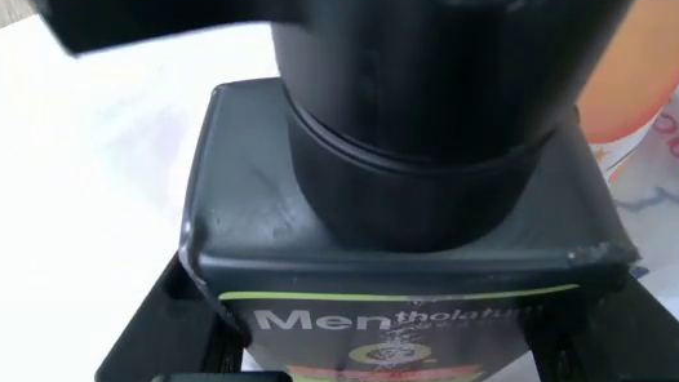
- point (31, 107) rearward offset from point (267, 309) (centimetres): 8
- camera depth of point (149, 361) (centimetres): 7
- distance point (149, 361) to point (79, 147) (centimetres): 12
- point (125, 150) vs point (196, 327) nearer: point (196, 327)
